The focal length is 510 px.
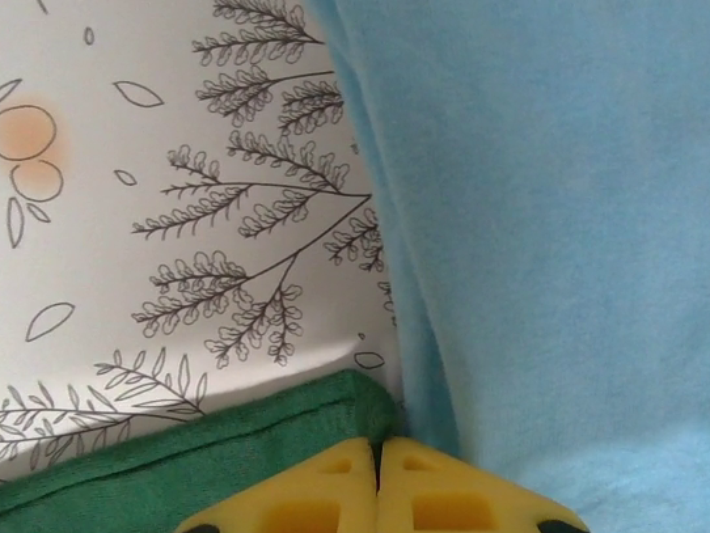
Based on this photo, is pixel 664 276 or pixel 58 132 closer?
pixel 664 276

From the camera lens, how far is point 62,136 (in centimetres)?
10.7

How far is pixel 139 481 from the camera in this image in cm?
10.8

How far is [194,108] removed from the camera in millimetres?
110

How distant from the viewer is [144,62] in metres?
0.11

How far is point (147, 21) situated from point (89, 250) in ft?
0.16

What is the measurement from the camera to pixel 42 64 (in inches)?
4.15

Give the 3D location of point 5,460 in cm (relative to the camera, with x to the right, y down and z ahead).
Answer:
(-7.4, 4.1, 10.8)

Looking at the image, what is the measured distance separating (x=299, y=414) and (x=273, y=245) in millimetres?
38

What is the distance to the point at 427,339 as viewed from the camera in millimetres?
95

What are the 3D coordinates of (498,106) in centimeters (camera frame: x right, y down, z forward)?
(2.2, -2.5, 7.9)

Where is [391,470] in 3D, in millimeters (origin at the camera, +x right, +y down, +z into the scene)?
(5, 31, 77)

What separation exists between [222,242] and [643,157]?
0.08 m

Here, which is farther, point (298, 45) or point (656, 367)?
point (298, 45)

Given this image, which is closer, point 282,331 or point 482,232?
point 482,232

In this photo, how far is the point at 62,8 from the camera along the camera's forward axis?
0.345ft

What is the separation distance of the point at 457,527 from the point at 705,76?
0.242 ft

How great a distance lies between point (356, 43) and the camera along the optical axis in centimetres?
8.3

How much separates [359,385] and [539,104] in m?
0.07

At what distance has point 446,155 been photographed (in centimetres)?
8.3

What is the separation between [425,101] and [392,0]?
16mm
